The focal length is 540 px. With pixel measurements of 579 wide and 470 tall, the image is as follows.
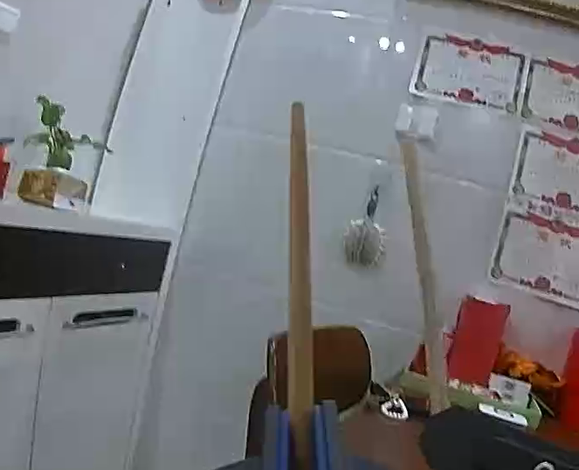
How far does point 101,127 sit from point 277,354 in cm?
110.8

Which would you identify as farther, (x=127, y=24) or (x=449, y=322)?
(x=127, y=24)

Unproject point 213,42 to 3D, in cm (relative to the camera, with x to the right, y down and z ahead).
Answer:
(-22.4, -57.4, 152.0)

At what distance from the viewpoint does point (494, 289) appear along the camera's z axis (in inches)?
48.76

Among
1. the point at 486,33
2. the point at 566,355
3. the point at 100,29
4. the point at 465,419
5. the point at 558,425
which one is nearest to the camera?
the point at 465,419

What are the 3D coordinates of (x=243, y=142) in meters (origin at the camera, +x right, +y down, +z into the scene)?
(-0.129, -0.258, 1.489)

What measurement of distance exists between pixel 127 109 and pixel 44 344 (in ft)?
2.65

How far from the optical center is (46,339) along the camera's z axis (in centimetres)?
110.0

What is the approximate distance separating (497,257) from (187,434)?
0.99m

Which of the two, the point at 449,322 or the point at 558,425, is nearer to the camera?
the point at 558,425

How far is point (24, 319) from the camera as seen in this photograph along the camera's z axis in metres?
1.02

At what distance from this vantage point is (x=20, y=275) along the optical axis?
3.253 feet

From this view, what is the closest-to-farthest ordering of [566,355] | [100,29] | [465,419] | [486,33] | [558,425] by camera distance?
[465,419], [558,425], [566,355], [486,33], [100,29]

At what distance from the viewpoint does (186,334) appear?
4.928ft

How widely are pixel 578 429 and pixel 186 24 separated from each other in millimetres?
1525

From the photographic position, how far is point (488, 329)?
1.11 meters

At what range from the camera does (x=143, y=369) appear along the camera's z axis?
1489 mm

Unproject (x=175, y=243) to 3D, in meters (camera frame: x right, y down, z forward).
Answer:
(-0.322, 0.021, 1.511)

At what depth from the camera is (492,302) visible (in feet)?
4.05

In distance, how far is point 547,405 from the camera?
3.451 ft

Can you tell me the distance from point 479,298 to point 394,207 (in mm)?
310

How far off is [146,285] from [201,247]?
0.628 feet
